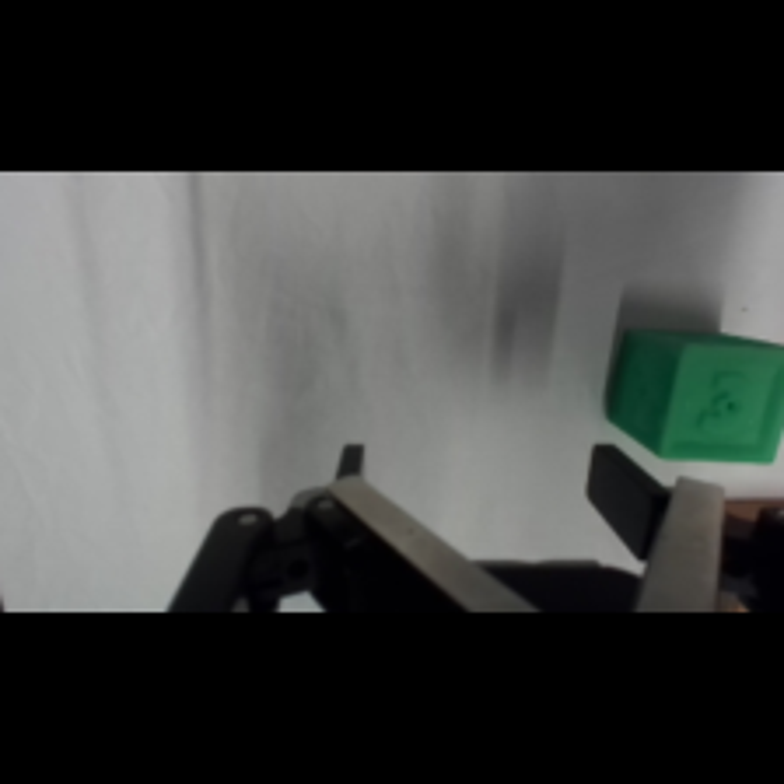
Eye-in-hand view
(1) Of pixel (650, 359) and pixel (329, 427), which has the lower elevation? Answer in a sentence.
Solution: It's pixel (329, 427).
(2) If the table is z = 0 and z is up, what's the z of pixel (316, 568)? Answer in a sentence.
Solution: It's 14.6 cm up.
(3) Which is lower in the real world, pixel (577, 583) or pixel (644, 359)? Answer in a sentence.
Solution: It's pixel (644, 359).
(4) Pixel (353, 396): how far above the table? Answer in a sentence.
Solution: It's 0.0 cm up.
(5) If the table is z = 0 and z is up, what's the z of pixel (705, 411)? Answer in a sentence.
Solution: It's 4.7 cm up.
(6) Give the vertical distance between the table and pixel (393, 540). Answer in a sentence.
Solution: Its height is 16.0 cm.
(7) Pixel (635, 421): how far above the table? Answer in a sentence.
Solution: It's 2.6 cm up.
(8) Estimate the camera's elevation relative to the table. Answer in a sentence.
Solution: The camera is at 23.8 cm.
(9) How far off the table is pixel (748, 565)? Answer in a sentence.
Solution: It's 15.0 cm up.
